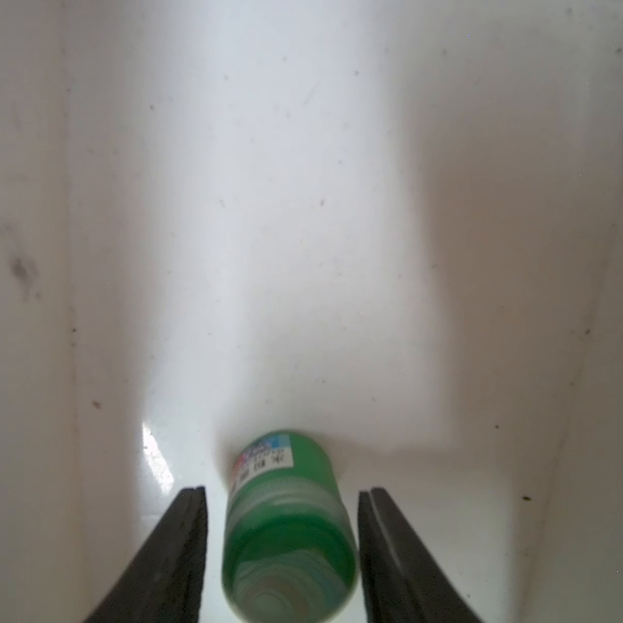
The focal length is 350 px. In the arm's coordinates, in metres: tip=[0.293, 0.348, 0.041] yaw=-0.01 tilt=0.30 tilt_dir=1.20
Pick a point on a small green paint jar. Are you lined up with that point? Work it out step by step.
Small green paint jar: at (288, 538)
Going straight down, the gripper lands at: (291, 510)
Gap right in the picture ≈ -0.002 m
Gap up in the picture ≈ 0.003 m
Picture right, in the arm's axes = (cos(yaw), sin(yaw)) = (cos(-0.01), sin(-0.01)) = (1.000, -0.010)
Picture up, in the arm's axes = (-sin(yaw), cos(yaw)) = (0.010, 1.000)
Move = gap right * picture right + gap up * picture up = -0.002 * (1.000, -0.010) + 0.003 * (0.010, 1.000) = (-0.002, 0.003) m
Goal = tip + move = (0.293, 0.348) + (-0.002, 0.003) = (0.291, 0.351) m
Distance to move = sqrt((-0.002)^2 + 0.003^2) = 0.004 m
Lined up (within 0.02 m)? 0.004 < 0.02, so yes
